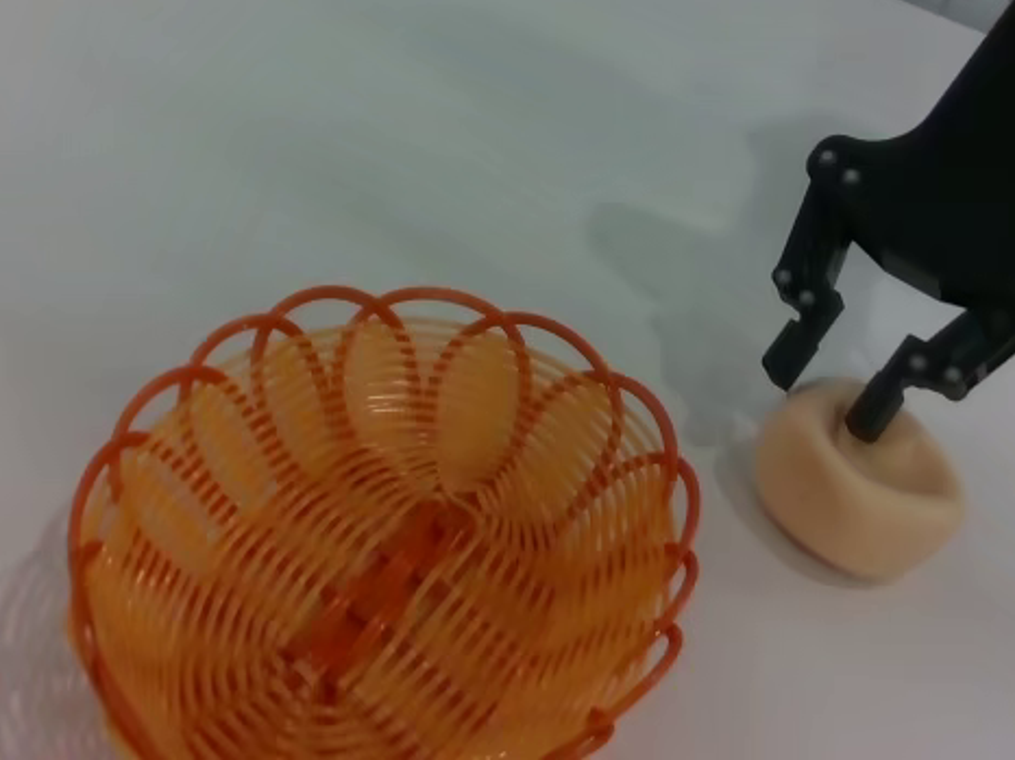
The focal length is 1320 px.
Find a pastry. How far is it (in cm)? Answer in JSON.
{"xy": [857, 482], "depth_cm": 39.1}
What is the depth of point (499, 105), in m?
0.591
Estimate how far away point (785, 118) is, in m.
0.660
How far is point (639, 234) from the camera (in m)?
0.534
